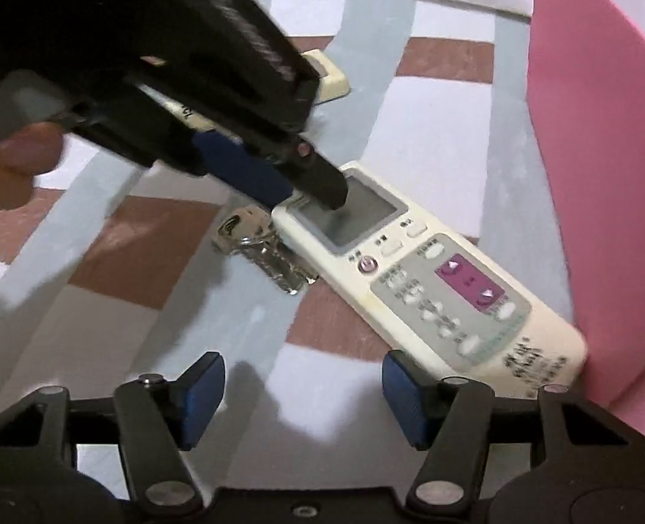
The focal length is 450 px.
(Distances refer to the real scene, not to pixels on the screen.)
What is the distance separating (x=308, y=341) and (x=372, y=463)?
0.190 feet

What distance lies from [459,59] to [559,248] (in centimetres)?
17.8

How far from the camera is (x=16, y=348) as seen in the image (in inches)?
8.25

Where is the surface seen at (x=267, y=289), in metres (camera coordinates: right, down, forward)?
(-0.025, 0.013, 0.209)

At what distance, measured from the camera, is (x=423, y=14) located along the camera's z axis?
0.340m

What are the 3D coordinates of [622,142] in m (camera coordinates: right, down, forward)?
(0.094, -0.037, 0.117)

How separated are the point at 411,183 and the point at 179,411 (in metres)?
0.178

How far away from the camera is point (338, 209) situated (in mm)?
201

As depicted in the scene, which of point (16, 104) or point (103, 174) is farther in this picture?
point (103, 174)

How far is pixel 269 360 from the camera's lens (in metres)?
0.187

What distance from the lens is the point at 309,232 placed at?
0.198 meters

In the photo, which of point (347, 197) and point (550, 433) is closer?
point (550, 433)

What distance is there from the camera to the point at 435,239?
18.7cm

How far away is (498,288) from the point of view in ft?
0.545

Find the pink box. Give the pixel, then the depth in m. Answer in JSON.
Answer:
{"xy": [634, 176], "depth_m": 0.110}

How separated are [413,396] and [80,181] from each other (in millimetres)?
277

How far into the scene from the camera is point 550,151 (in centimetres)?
20.8

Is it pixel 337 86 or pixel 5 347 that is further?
pixel 337 86

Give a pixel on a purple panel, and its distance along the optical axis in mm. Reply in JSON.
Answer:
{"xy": [471, 282], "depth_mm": 171}
